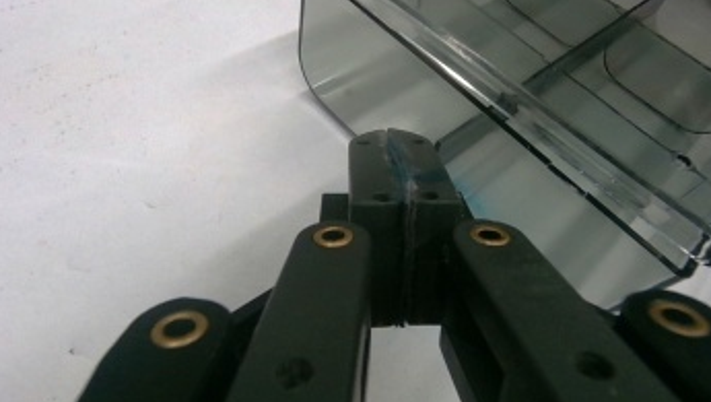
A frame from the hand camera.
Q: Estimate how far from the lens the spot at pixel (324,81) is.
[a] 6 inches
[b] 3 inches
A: a
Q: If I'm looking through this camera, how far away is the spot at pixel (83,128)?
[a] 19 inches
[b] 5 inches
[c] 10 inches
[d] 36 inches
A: b
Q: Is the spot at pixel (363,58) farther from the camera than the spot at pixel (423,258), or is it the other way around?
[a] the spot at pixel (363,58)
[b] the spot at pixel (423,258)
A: a
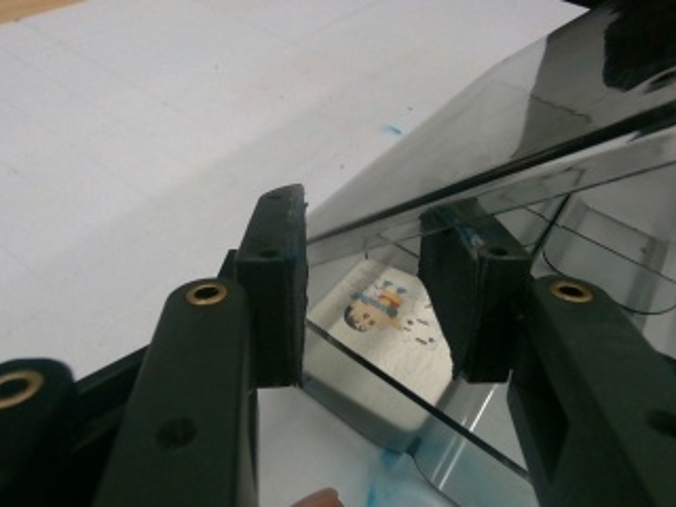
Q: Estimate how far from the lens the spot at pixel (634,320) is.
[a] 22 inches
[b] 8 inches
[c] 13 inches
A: b
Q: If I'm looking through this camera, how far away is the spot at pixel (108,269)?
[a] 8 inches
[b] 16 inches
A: a
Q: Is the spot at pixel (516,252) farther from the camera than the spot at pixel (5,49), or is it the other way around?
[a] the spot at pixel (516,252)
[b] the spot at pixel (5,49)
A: b
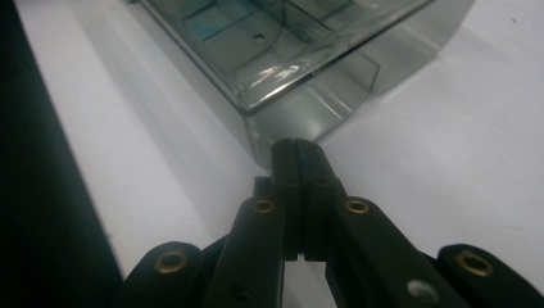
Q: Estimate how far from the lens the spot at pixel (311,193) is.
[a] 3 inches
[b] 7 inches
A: a
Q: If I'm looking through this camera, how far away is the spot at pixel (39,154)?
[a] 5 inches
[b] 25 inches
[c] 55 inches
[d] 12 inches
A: a
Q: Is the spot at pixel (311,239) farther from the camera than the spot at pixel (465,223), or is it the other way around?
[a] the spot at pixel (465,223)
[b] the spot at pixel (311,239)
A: a
